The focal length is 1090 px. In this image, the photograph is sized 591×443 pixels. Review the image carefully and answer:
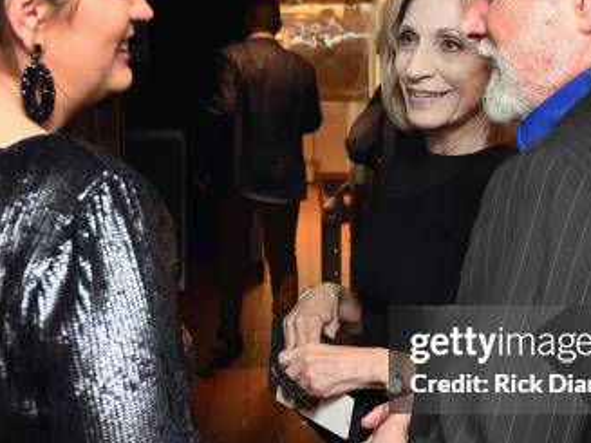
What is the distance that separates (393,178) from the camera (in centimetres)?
209

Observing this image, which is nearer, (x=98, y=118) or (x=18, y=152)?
(x=18, y=152)

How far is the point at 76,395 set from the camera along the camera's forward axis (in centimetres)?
102

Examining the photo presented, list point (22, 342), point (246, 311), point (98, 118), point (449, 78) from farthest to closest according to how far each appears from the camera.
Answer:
point (246, 311), point (98, 118), point (449, 78), point (22, 342)

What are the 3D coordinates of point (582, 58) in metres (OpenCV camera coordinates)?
(0.33, -0.19, 1.27)

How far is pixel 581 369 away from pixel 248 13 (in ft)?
18.5

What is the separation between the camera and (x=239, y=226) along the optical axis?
678 cm

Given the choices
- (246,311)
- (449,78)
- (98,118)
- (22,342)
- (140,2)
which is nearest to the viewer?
(22,342)

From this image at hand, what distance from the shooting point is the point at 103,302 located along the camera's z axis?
1.03 m

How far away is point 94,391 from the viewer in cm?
102

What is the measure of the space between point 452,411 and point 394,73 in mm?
1086

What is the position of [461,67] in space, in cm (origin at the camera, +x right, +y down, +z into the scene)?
(30, -28, 199)

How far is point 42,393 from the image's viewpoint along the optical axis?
3.44ft

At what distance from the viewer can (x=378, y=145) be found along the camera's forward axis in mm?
2499

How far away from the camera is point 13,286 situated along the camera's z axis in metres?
1.02

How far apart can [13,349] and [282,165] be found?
5492 mm

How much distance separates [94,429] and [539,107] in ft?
2.16

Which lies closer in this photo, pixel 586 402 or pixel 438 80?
pixel 586 402

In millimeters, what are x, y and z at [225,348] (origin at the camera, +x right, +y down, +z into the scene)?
(-425, 763, 6560)

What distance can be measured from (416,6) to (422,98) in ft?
0.58

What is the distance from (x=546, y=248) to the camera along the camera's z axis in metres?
1.09

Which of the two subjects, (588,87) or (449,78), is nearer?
(588,87)

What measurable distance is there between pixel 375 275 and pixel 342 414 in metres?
0.29
